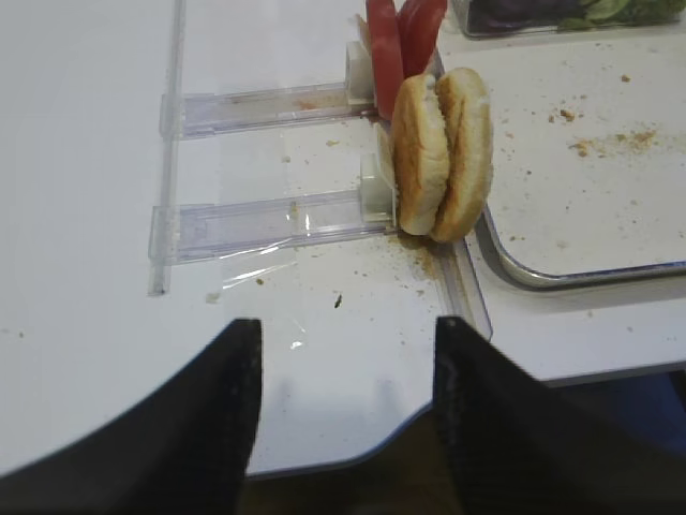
(1) Compute the depth of the spot at [195, 471] in camera coordinates.
Solution: 7.2 centimetres
(2) Which is nearest the camera out of the spot at [177, 393] and the spot at [378, 498]?
Solution: the spot at [177, 393]
(3) How far is the spot at [177, 393] located from the spot at [169, 52]?
Solution: 39.7 centimetres
(4) how far away is the spot at [635, 379] from the camera in this shot
Solution: 27.8 centimetres
(5) How far does the camera sit from the spot at [644, 340]?
Solution: 28.4 centimetres
